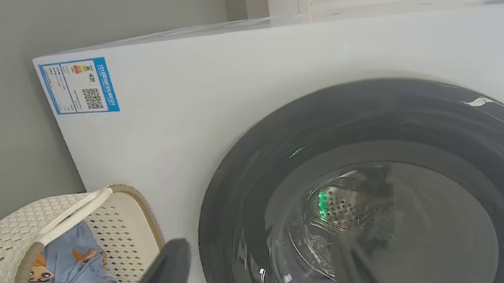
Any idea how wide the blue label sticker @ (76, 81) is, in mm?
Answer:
65
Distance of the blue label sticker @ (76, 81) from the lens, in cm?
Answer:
44.6
